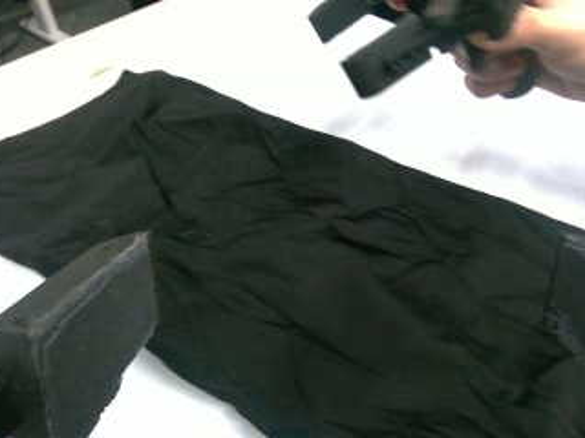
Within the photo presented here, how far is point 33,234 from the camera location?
221mm

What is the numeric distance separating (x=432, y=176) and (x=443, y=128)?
0.063 m

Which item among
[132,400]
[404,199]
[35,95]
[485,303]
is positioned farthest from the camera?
[35,95]

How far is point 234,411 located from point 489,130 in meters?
0.287

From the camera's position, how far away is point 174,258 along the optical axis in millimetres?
215

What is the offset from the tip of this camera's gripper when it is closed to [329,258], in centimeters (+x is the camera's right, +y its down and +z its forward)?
(0.5, 1.5, 11.4)

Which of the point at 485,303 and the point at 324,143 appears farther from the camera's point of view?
the point at 324,143

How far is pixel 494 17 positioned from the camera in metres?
0.196

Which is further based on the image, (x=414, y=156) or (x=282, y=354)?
(x=414, y=156)

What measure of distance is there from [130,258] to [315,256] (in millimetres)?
156

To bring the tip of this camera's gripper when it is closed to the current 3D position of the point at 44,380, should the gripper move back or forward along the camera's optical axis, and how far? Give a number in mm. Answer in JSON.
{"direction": "back", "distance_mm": 57}

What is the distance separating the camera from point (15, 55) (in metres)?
1.439

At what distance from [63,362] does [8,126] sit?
0.961ft

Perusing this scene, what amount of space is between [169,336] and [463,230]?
18.5 cm

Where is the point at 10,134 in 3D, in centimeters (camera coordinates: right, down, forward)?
(-19.2, -5.8, 28.0)

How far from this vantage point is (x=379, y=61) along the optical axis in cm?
18.2

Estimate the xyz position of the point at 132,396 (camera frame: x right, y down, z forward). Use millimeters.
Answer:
(-71, 79, 180)

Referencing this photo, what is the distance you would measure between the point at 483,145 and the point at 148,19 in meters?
0.364

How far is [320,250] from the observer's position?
0.229 meters

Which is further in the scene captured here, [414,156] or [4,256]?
[414,156]

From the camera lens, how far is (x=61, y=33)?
5.057 ft

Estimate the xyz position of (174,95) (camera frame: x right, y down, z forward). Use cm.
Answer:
(-8.3, -8.7, 28.5)

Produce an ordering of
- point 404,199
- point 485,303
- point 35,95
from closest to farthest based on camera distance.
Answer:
point 485,303
point 404,199
point 35,95

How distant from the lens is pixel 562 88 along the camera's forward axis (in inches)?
9.47

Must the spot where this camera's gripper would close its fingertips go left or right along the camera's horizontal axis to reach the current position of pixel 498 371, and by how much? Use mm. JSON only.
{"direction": "right", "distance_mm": 87}

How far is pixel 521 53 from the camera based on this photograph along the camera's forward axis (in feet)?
0.734

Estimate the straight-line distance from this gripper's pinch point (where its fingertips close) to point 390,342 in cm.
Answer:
10.7
